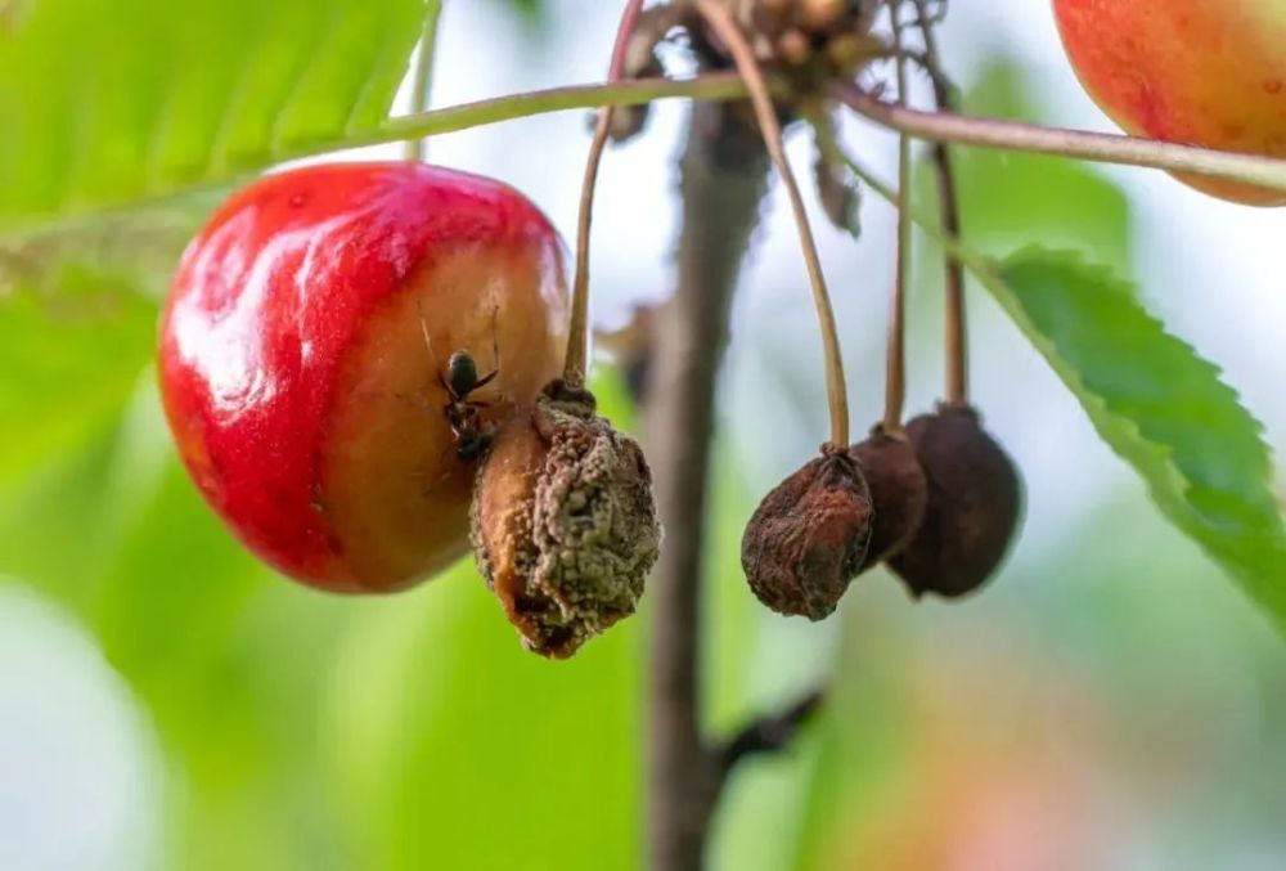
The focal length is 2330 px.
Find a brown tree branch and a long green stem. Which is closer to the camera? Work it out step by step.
Brown tree branch: pixel (769, 732), depth: about 16.4 cm
Long green stem: pixel (912, 210), depth: about 13.9 cm
Depths: 13.9 < 16.4
Closer: long green stem
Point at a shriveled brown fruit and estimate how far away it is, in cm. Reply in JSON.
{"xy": [565, 522], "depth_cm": 11.0}
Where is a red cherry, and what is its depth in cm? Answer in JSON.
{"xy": [356, 359], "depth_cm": 11.9}
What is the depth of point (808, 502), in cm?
11.3
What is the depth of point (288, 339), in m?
0.120
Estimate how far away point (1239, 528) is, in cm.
12.1
